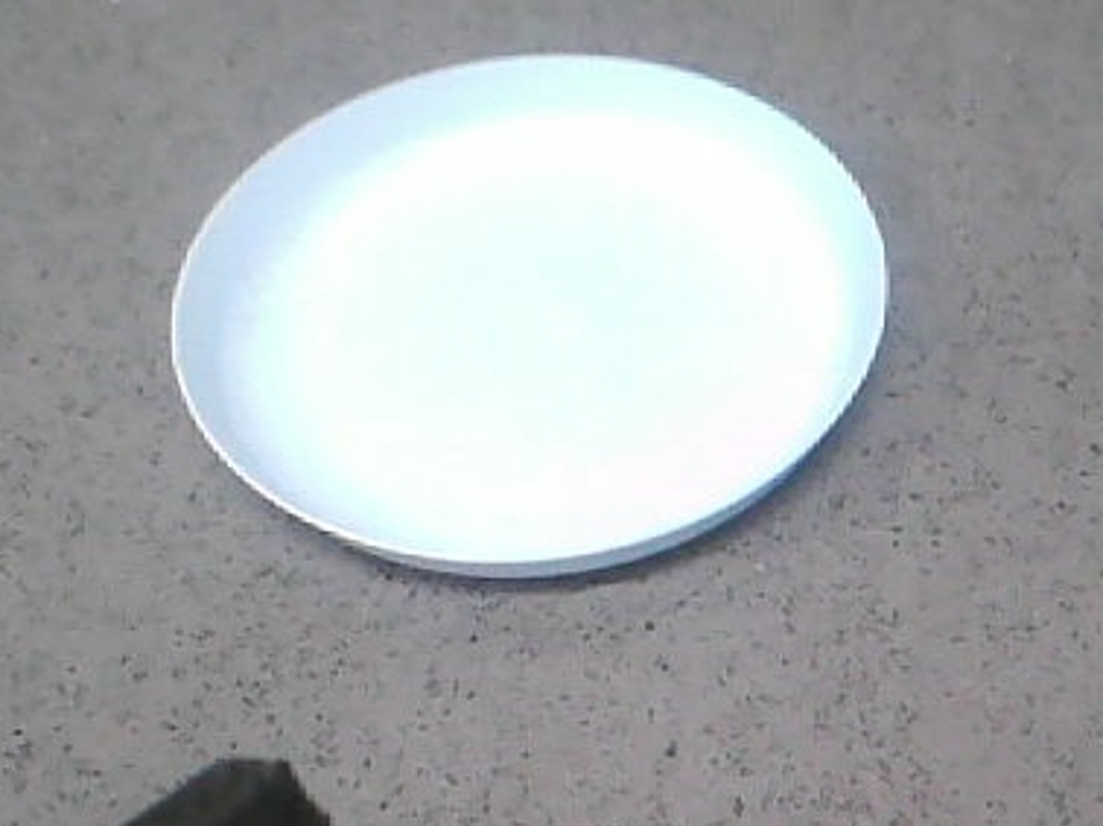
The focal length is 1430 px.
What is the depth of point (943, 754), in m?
0.312
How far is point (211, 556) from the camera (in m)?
0.346
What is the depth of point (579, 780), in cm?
31.0
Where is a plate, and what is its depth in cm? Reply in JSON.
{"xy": [523, 316], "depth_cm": 39.1}
